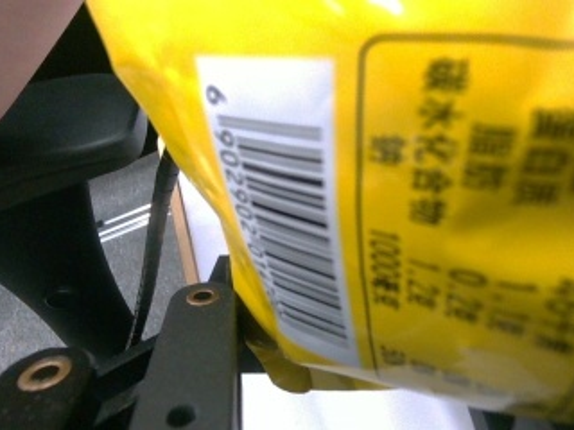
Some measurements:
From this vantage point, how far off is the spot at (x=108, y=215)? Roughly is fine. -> Approximately 123 cm
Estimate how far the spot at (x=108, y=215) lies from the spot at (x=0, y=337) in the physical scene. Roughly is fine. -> Approximately 42 cm
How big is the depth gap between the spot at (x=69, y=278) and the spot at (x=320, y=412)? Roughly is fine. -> Approximately 13 cm
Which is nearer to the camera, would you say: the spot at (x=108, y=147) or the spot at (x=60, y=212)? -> The spot at (x=108, y=147)
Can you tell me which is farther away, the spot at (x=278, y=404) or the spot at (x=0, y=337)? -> The spot at (x=0, y=337)
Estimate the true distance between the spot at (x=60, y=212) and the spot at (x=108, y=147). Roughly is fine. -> Approximately 7 cm
